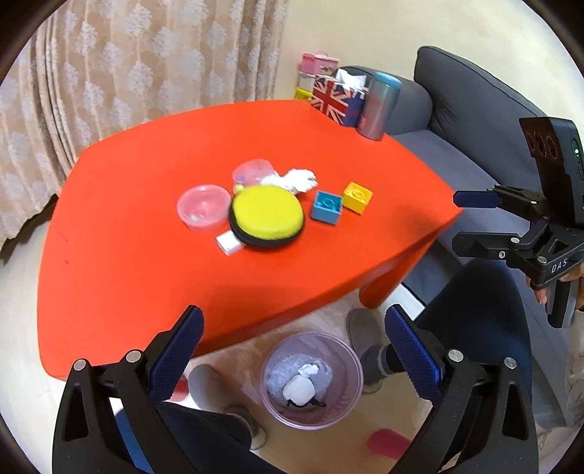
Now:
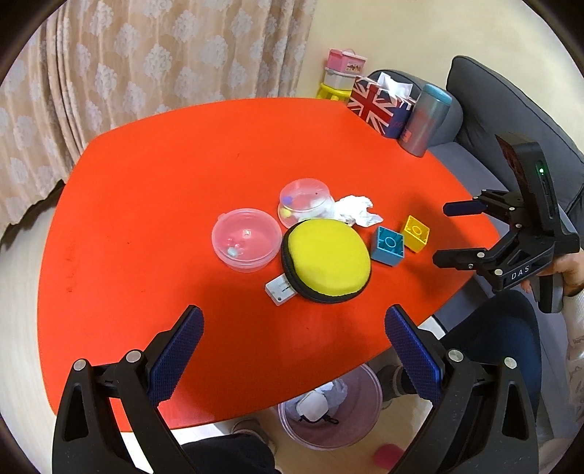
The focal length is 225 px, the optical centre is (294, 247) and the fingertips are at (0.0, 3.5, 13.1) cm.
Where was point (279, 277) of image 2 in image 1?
[227, 232]
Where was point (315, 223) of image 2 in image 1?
[255, 188]
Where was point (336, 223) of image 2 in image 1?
[273, 187]
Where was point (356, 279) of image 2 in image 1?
[289, 226]
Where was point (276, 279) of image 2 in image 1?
[226, 234]
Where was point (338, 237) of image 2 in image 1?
[274, 196]
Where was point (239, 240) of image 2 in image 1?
[199, 210]
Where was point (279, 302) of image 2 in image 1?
[229, 253]
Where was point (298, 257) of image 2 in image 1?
[238, 212]
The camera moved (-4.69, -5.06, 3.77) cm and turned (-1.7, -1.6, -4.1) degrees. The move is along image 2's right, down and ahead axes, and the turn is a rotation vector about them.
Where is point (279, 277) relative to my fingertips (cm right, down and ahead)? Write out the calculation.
In image 1: (227, 232)
Lens distortion: small
With the camera's turn undone = (227, 232) rotated by (1.7, 1.6, 4.1) degrees = (235, 221)
Shift in y = 221 - 277 = -56 px
Pixels from centre = 221 - 247 = -26 px
Depth = (focal length * move down - pixels from centre * move ahead) / shift = (225 * (-5.06) - (-26) * 3.77) / (-56) = (-1138.5 - (-98.02)) / (-56) = -1040.48 / (-56) = 18.6 cm
Right of the camera = (x - centre x) * depth / focal length = (279 - 294) * 18.6 / 225 = -1.2 cm
Down from the camera = (y - centre y) * depth / focal length = (277 - 247) * 18.6 / 225 = 2.5 cm
Offset = (right, down, depth) - fingertips = (-1.2, 2.5, 18.6) - (0.0, 3.5, 13.1) = (-1.2, -1.0, 5.5) cm
Between the fingers? no
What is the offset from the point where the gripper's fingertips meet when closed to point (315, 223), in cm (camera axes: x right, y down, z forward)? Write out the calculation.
In image 1: (255, 188)
Lens distortion: small
With the camera's turn undone = (255, 188) rotated by (1.7, 1.6, 4.1) degrees = (266, 179)
Shift in x = 266 - 315 = -49 px
Pixels from centre = 266 - 294 = -28 px
Depth = (focal length * move right - pixels from centre * move ahead) / shift = (225 * (-4.69) - (-28) * 3.77) / (-49) = (-1055.25 - (-105.56)) / (-49) = -949.69 / (-49) = 19.4 cm
Right of the camera = (x - centre x) * depth / focal length = (315 - 294) * 19.4 / 225 = 1.8 cm
Down from the camera = (y - centre y) * depth / focal length = (223 - 247) * 19.4 / 225 = -2.1 cm
Offset = (right, down, depth) - fingertips = (1.8, -2.1, 19.4) - (0.0, 3.5, 13.1) = (1.8, -5.6, 6.3) cm
Between the fingers? no
